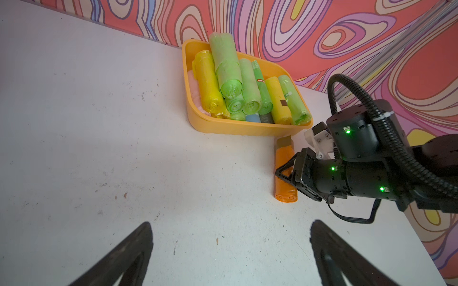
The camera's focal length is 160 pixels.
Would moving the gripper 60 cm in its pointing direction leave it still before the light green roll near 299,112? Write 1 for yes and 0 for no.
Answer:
0
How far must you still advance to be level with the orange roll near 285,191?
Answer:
19.5 cm.
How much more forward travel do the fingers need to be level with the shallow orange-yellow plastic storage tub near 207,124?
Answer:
22.9 cm.
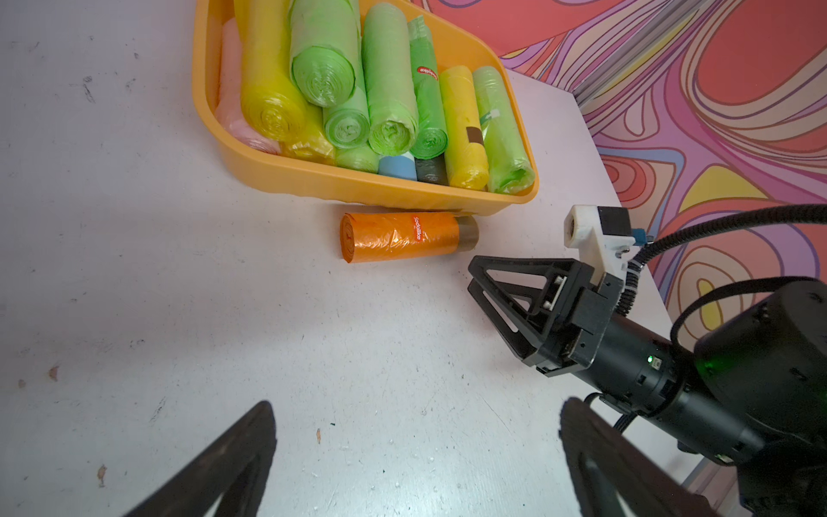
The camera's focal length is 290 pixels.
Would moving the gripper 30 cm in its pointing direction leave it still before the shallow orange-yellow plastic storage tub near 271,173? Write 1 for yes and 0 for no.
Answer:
0
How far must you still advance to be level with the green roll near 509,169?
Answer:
25.8 cm.
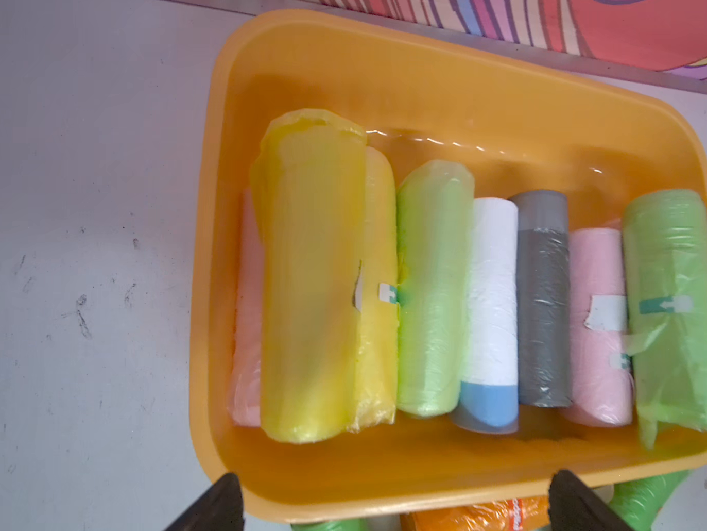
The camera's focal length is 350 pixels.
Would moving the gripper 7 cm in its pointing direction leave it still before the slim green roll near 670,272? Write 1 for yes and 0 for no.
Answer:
1
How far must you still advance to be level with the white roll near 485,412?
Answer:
10.3 cm.
